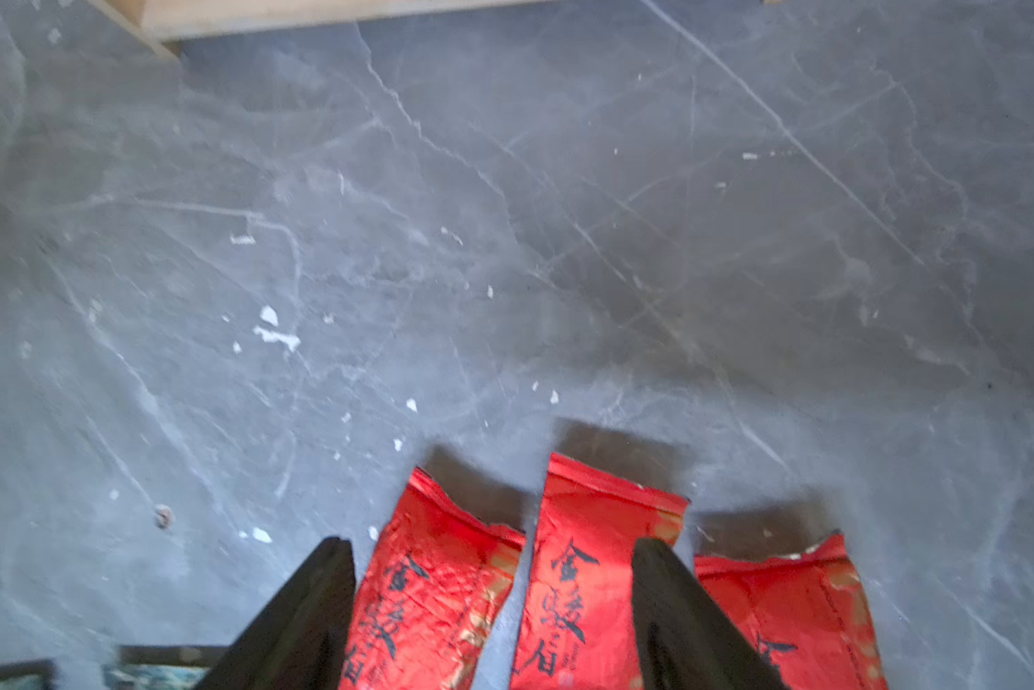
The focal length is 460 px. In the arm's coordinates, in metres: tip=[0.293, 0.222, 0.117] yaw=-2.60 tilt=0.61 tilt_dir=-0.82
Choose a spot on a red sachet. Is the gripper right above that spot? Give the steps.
Red sachet: pixel (577, 658)
Where the gripper would land: (521, 454)
Offset right in the image ≈ 0.022 m
Offset up in the image ≈ -0.068 m
Image right, in the arm's axes = (cos(yaw), sin(yaw)) = (cos(-2.60), sin(-2.60)) = (-0.857, -0.516)
Image up, in the arm's axes = (-sin(yaw), cos(yaw)) = (0.516, -0.857)
Move = offset right × image right + offset up × image up = 0.022 × (-0.857, -0.516) + (-0.068) × (0.516, -0.857) = (-0.054, 0.047) m
Goal = tip + move = (0.293, 0.222) + (-0.054, 0.047) = (0.239, 0.269) m
Distance to move = √((-0.054)² + 0.047²) = 0.072 m
Lined up (within 0.02 m)? 0.072 ≥ 0.02, so no
